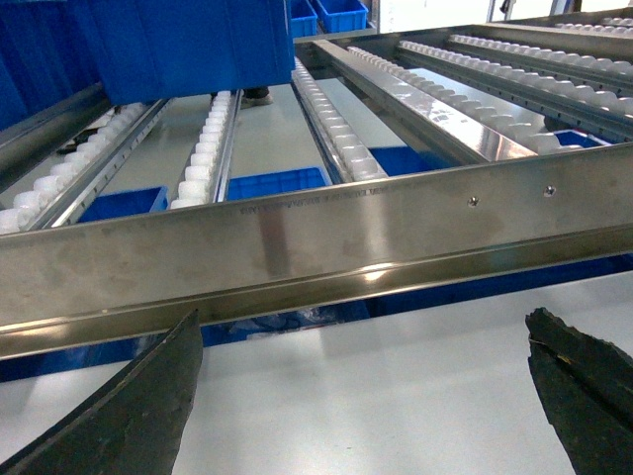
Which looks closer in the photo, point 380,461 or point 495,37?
point 380,461

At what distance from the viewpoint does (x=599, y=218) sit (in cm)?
29.2

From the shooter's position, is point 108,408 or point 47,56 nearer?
point 108,408

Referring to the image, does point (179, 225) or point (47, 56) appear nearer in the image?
point (179, 225)

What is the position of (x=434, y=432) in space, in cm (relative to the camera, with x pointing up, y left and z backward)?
(-14.3, -8.3, -30.3)

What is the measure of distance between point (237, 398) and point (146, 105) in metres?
0.545

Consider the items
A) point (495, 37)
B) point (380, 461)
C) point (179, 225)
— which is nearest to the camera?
point (179, 225)

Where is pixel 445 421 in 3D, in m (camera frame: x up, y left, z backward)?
(-0.136, -0.093, -0.309)

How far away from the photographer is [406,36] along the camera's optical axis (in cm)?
109.4

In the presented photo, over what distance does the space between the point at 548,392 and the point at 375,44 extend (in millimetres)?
1151

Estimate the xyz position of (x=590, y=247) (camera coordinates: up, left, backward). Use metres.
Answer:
(-0.001, -0.198, -0.297)

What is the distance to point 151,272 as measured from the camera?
25.5cm

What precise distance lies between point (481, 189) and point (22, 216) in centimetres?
34.6

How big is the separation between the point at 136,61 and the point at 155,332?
526mm

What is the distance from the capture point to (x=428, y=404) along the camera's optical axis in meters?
0.320

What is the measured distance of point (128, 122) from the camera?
0.579 metres

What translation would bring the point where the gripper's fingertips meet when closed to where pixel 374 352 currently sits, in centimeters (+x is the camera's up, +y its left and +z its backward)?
(-7.3, -3.5, -25.8)

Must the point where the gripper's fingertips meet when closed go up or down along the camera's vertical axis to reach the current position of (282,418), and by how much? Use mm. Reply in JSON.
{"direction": "down", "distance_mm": 115}

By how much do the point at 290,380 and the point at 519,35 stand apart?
1023 mm

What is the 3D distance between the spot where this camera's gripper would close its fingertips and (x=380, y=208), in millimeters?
168

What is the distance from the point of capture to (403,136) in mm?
442

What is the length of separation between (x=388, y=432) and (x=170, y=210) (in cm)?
22.7

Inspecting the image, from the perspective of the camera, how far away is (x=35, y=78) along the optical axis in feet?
1.942

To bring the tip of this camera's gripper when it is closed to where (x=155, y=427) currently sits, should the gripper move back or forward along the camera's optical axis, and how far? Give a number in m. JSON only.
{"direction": "back", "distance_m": 0.021}

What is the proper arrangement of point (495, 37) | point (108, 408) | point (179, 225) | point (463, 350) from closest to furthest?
point (108, 408)
point (179, 225)
point (463, 350)
point (495, 37)

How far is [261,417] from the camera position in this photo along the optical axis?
320mm

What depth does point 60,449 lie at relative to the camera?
65 millimetres
